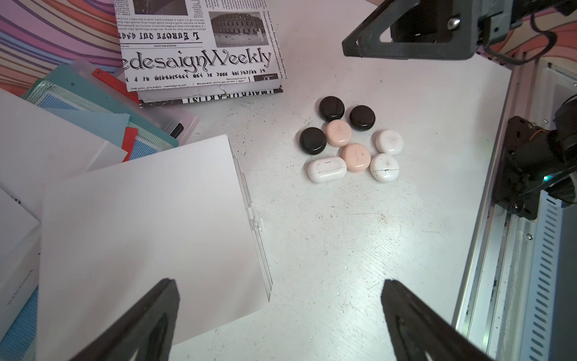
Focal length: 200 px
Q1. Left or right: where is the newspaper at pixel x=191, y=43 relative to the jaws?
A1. left

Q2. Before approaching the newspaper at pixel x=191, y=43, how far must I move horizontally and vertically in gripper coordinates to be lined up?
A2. left: 16.2cm / up: 12.3cm

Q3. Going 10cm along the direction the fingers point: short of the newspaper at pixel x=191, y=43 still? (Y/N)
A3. Y

